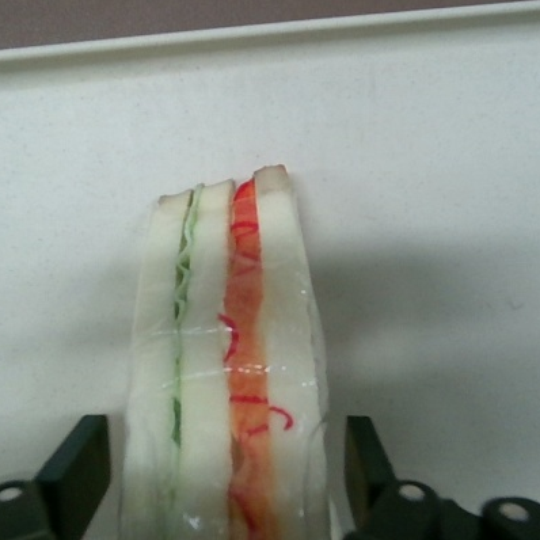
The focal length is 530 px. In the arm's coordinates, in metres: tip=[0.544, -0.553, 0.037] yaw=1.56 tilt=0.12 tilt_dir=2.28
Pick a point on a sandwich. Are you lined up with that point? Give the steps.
Sandwich: at (225, 380)
Going straight down, the gripper lands at: (230, 433)
Gap right in the image ≈ -0.001 m
Gap up in the image ≈ 0.029 m
Image right, in the arm's axes = (cos(yaw), sin(yaw)) = (cos(1.56), sin(1.56)) = (0.011, 1.000)
Image up, in the arm's axes = (-sin(yaw), cos(yaw)) = (-1.000, 0.011)
Move = gap right × image right + gap up × image up = -0.001 × (0.011, 1.000) + 0.029 × (-1.000, 0.011) = (-0.029, -0.001) m
New position = tip + move = (0.544, -0.553) + (-0.029, -0.001) = (0.515, -0.554) m
Length of the move = √((-0.029)² + (-0.001)²) = 0.029 m
Lined up (within 0.02 m)? 0.029 ≥ 0.02, so no
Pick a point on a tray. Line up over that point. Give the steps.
Tray: at (510, 135)
Going straight down, the gripper lands at: (230, 433)
Gap right in the image ≈ 0.105 m
Gap up in the image ≈ 0.096 m
Image right, in the arm's axes = (cos(yaw), sin(yaw)) = (cos(1.56), sin(1.56)) = (0.011, 1.000)
Image up, in the arm's axes = (-sin(yaw), cos(yaw)) = (-1.000, 0.011)
Move = gap right × image right + gap up × image up = 0.105 × (0.011, 1.000) + 0.096 × (-1.000, 0.011) = (-0.095, 0.106) m
New position = tip + move = (0.544, -0.553) + (-0.095, 0.106) = (0.449, -0.447) m
Length of the move = √((-0.095)² + 0.106²) = 0.142 m
Lined up before moving (within 0.02 m)? 0.142 ≥ 0.02, so no
